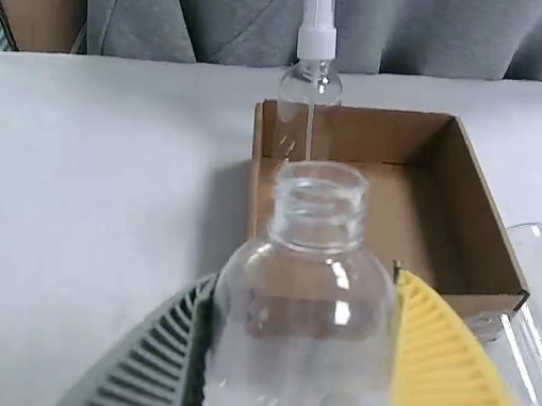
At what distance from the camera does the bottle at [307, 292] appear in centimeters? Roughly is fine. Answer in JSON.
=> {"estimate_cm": 10}
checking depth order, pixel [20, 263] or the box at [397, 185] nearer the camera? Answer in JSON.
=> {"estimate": "pixel [20, 263]"}
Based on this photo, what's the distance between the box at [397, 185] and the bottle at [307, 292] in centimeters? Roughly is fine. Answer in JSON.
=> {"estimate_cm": 34}
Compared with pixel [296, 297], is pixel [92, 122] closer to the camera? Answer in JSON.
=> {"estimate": false}
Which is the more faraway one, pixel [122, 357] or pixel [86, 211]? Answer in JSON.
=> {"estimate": "pixel [86, 211]"}
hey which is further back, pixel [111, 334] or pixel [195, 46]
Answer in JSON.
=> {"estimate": "pixel [195, 46]"}
